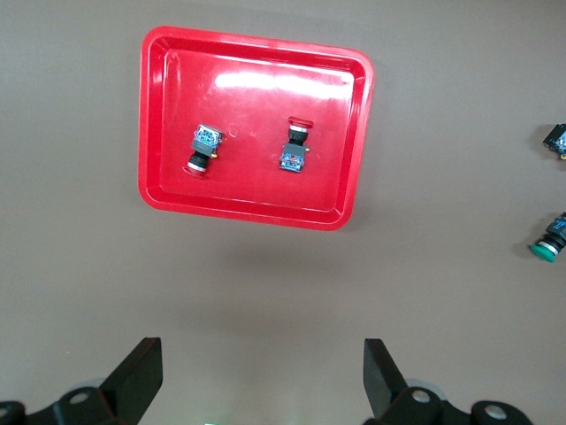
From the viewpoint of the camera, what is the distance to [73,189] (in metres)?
0.56

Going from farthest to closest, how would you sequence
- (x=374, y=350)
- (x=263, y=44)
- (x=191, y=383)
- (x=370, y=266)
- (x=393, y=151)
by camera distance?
1. (x=191, y=383)
2. (x=370, y=266)
3. (x=393, y=151)
4. (x=263, y=44)
5. (x=374, y=350)

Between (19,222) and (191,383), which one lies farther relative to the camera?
(191,383)

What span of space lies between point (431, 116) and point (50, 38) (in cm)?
58.3

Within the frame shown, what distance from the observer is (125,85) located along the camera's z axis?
520 mm

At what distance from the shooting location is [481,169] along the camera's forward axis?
535 millimetres

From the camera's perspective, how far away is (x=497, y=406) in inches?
3.83

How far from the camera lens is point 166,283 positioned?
59.6 centimetres

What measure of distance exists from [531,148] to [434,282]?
25.7 centimetres

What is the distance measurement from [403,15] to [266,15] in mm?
196

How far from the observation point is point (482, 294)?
583 millimetres

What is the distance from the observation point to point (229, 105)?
52.3 centimetres

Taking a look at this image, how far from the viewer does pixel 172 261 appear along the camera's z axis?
1.922 ft

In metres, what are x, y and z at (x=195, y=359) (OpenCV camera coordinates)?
(-0.166, 0.265, 0.630)

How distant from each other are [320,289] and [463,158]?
31.2 cm

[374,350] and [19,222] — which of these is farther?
[19,222]

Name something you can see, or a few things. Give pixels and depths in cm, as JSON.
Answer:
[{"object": "red tray", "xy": [256, 115], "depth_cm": 52.5}]

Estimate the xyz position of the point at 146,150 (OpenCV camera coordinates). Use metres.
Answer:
(-0.210, -0.100, 0.515)
